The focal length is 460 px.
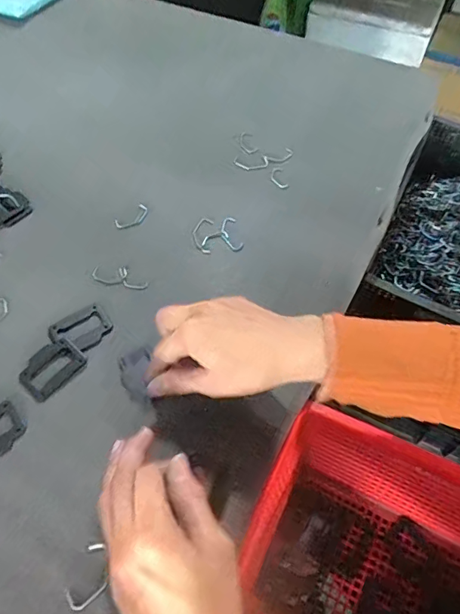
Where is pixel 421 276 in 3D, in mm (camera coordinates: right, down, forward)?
(244, -39, 591)

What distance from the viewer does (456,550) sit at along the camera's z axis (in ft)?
1.439

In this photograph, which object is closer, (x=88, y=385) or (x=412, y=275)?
(x=88, y=385)

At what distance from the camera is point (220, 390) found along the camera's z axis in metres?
0.327

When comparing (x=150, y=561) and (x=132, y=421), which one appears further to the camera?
(x=132, y=421)

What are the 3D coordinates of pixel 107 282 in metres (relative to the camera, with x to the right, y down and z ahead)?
(-0.120, -0.024, 0.446)

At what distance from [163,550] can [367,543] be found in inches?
10.89

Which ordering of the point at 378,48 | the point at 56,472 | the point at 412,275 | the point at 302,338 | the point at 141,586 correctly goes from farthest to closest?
the point at 378,48 > the point at 412,275 > the point at 56,472 > the point at 302,338 > the point at 141,586

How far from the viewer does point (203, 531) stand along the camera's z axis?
265 mm

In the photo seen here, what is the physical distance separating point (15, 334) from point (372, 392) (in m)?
0.308

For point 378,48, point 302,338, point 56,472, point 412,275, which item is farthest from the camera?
point 378,48

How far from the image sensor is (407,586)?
426mm

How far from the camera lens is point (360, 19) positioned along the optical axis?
1470 millimetres

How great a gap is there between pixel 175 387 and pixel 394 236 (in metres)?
0.412

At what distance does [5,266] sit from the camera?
1.518 ft

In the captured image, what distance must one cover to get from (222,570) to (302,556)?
0.727ft

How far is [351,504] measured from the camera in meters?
0.467

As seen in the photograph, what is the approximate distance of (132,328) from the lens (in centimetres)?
41.8

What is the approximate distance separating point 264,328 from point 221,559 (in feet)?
0.462

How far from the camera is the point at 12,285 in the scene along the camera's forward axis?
17.68 inches

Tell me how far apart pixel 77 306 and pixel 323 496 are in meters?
0.305

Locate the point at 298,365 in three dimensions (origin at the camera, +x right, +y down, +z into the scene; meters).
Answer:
(0.046, 0.039, 0.313)
